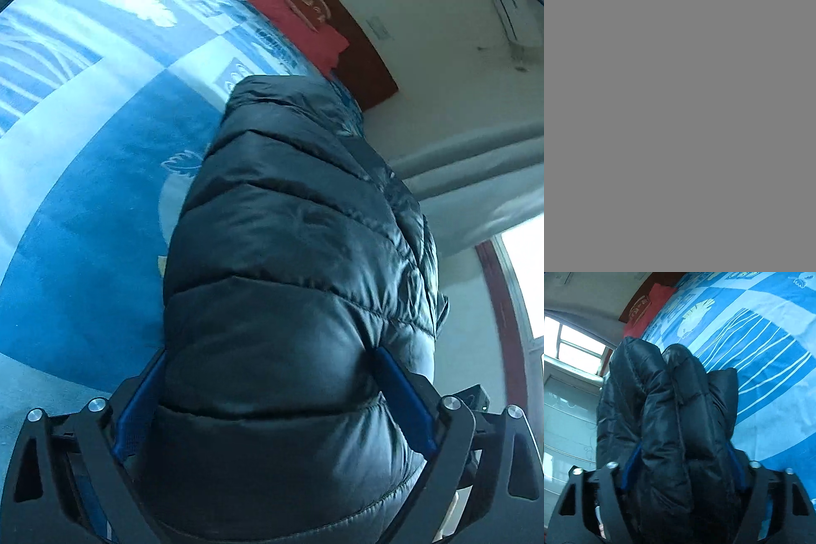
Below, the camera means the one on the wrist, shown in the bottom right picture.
Looking at this photo, what's the depth of the bed sheet at <778, 377>, in inches? Leave out the unit. 3.2
Relative to the camera, is the red pillow at <651, 307> nearer than the jacket at <663, 401>? no
distance from the red pillow at <651, 307> to the jacket at <663, 401>, in inches? Leave out the unit. 50.7
Would you say the point at <680, 495> lies more than 2.1 in from where the camera is? yes
Please estimate how far the bed sheet at <778, 377> lies from the point at <680, 495>. Answer in inches. Leave out the unit. 4.7
Between the point at <646, 371> and the point at <589, 346>, which is at greater depth? point at <589, 346>
If you stretched a string from the point at <601, 347> straight to the point at <646, 371>, how long would it be, in inches? Leave out the unit. 90.1
